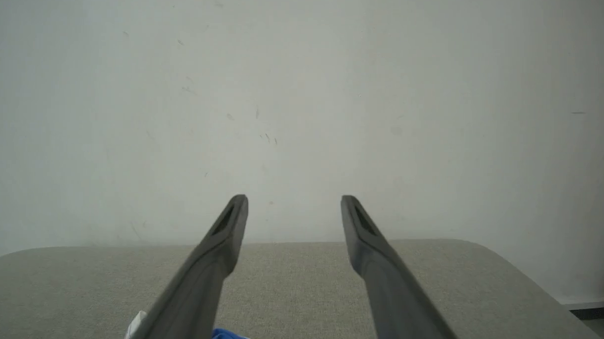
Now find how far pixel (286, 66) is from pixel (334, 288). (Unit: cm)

41.4cm

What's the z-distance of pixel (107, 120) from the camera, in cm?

54.4cm

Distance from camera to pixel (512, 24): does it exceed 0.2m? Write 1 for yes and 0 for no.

1

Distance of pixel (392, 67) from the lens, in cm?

48.8cm

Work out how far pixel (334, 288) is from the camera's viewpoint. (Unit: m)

0.351m

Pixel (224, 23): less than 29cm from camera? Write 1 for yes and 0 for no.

0

